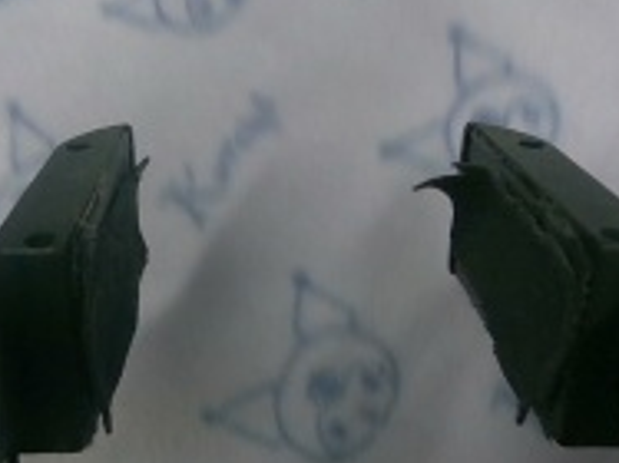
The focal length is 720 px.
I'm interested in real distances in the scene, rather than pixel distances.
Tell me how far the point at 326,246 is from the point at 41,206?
0.153 ft

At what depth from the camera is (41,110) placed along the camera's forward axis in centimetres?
12.1

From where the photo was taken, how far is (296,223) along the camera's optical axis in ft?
0.372

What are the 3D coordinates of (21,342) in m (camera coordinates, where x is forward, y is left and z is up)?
(0.074, 0.030, -0.012)

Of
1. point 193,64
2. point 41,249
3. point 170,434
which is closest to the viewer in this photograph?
point 41,249

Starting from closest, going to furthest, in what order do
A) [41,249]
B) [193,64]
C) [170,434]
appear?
[41,249] < [170,434] < [193,64]

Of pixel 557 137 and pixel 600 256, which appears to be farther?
pixel 557 137

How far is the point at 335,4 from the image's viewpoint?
5.05 inches

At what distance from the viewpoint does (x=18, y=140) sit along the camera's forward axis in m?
0.118

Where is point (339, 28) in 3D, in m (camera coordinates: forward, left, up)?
(0.127, -0.005, 0.036)

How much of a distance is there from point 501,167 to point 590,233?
1.9 cm

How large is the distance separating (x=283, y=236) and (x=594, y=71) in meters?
0.058

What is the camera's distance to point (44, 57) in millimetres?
126

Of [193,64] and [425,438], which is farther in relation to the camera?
[193,64]

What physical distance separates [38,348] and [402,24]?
0.084 m

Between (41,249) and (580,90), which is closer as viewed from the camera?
(41,249)

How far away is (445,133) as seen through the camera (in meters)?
0.118

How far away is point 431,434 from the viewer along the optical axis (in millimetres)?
104

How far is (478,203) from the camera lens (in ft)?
0.313

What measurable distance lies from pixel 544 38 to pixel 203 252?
0.222ft

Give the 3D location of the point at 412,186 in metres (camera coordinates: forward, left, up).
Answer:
(0.115, -0.016, 0.007)

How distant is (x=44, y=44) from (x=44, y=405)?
76mm

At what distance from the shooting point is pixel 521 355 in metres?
0.085
